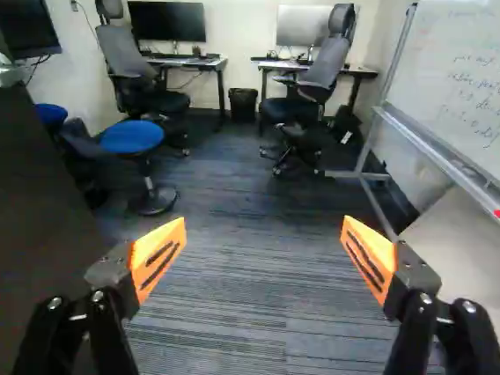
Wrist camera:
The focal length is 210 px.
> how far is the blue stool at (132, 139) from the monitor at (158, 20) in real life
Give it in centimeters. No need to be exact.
190
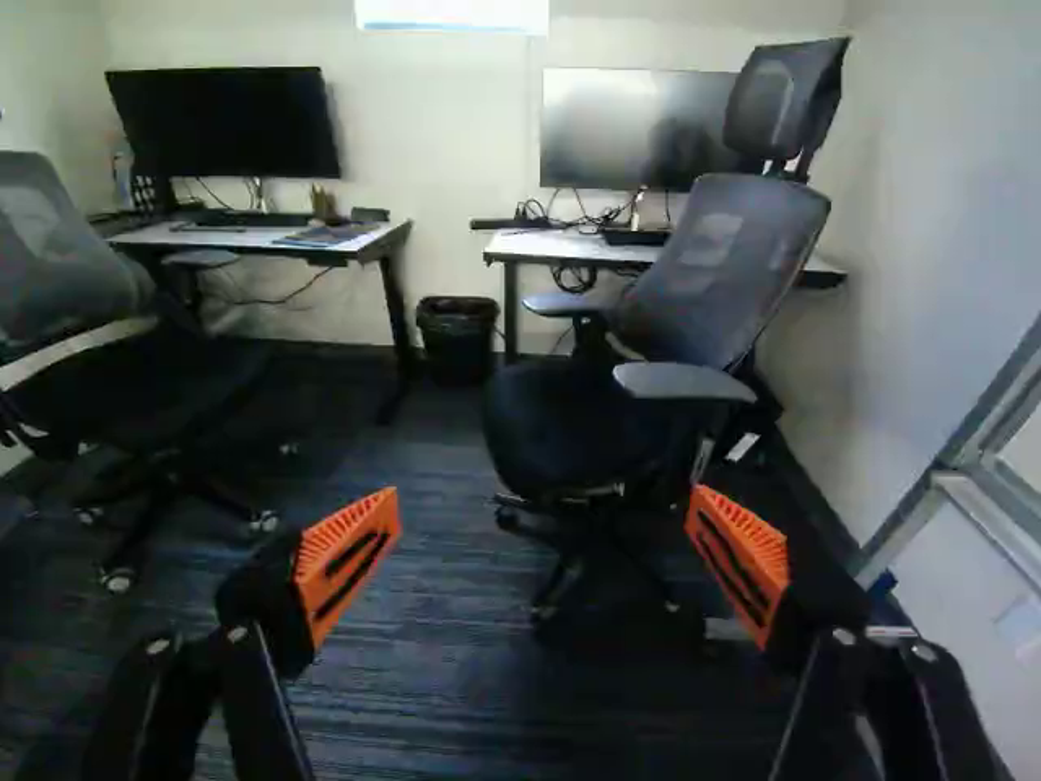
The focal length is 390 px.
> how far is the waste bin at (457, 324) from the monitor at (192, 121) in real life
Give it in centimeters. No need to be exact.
121
